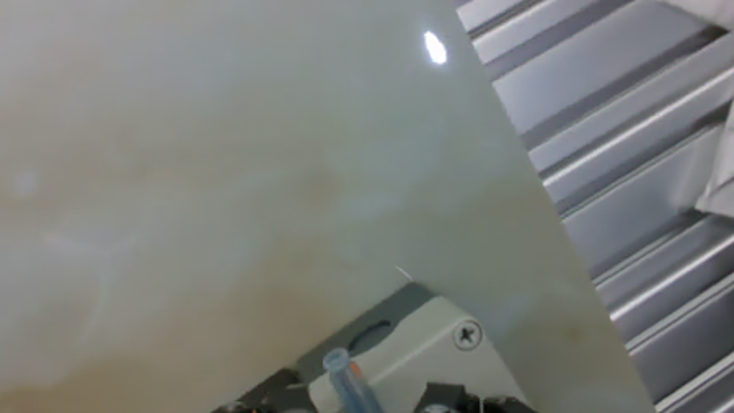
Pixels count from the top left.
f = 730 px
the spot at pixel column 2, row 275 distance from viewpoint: 0.32 m
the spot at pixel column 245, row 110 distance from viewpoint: 0.34 m
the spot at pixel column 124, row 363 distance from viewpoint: 0.33 m
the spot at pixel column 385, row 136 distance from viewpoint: 0.35 m
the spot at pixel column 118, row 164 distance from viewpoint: 0.33 m
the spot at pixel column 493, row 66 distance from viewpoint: 0.36 m
